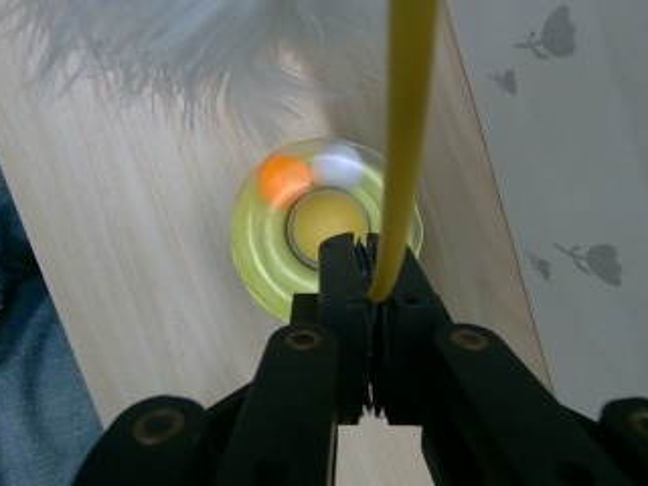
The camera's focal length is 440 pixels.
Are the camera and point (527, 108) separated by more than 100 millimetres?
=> yes
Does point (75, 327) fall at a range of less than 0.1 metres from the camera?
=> no
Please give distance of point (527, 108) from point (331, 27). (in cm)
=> around 12.0 centimetres
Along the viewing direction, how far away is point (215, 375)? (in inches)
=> around 10.2 inches
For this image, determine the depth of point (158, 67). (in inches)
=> around 9.7 inches
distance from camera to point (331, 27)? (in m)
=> around 0.253 metres
